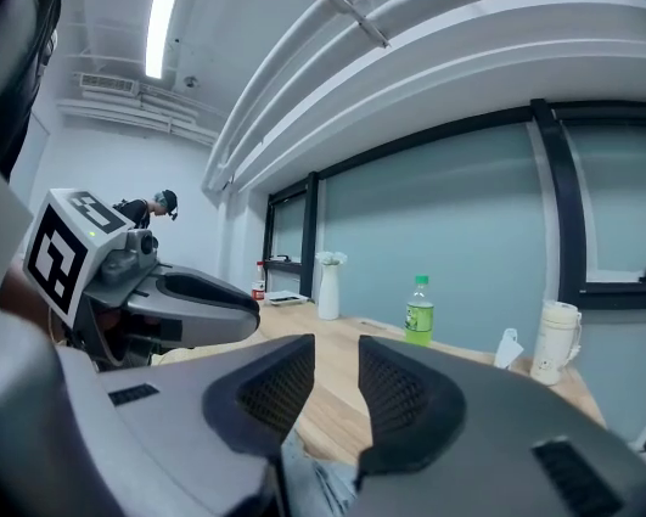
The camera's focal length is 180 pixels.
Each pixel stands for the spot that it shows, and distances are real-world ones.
The direct distance between the spot at column 173, row 254 and the spot at column 486, row 163 works out to 133 inches.
The spot at column 365, row 106 is at a depth of 33 inches.
Between the spot at column 214, row 175 and the spot at column 479, row 112, the one more in the foreground is the spot at column 479, row 112.
In this photo, of the spot at column 337, row 340 and the spot at column 236, row 204, the more distant one is the spot at column 236, row 204.
In camera coordinates, the spot at column 486, row 163 has a depth of 26 inches.
